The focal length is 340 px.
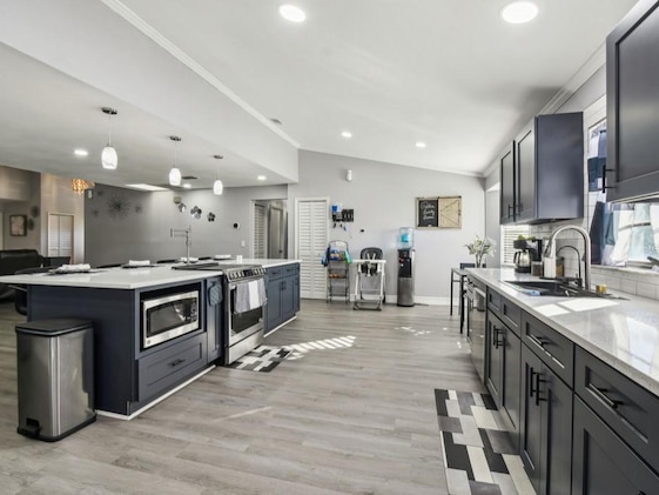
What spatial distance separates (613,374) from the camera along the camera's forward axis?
918 millimetres

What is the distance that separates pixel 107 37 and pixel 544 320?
3387mm

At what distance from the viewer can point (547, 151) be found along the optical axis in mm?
2576

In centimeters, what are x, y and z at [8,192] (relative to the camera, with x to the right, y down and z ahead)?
(-808, -139, 856)

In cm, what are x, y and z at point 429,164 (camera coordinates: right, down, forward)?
(180, -150, 623)

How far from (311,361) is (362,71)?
2756mm

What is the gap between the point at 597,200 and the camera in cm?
243

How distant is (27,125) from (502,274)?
4.87 m

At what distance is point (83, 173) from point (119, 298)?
514 cm

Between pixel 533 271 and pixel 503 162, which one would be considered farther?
pixel 503 162

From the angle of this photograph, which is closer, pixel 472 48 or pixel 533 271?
pixel 472 48

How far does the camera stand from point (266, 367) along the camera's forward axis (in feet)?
10.7

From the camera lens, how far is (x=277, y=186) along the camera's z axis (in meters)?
7.29

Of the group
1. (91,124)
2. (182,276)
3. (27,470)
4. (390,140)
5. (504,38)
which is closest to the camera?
(27,470)

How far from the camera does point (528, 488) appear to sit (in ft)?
5.48

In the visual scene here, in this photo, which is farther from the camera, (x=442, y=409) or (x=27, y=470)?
(x=442, y=409)

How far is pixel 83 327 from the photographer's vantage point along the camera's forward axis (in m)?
2.20

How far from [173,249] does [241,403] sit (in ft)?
22.0

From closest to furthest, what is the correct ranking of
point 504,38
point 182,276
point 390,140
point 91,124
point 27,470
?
point 27,470, point 504,38, point 182,276, point 91,124, point 390,140

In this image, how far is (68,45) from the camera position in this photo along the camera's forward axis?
7.51 ft

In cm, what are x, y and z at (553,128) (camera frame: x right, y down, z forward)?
(166, -88, 256)

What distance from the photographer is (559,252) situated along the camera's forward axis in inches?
117

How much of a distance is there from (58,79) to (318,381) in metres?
3.00
